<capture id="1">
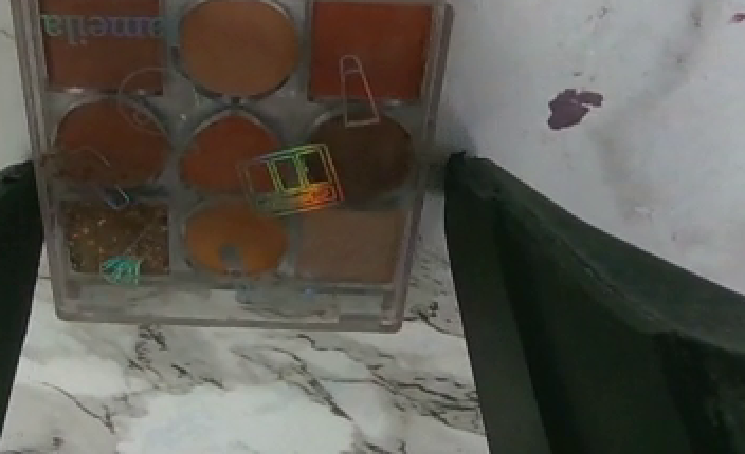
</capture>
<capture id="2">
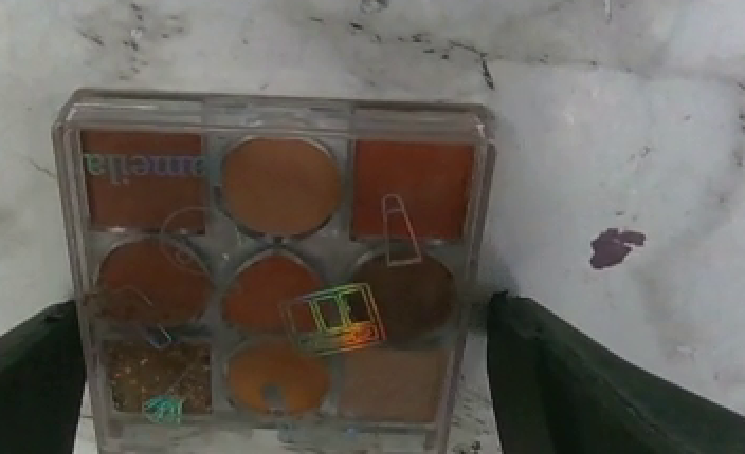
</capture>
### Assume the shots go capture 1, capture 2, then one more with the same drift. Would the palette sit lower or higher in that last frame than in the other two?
lower

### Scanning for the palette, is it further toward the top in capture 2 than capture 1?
no

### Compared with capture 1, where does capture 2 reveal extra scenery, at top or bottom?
top

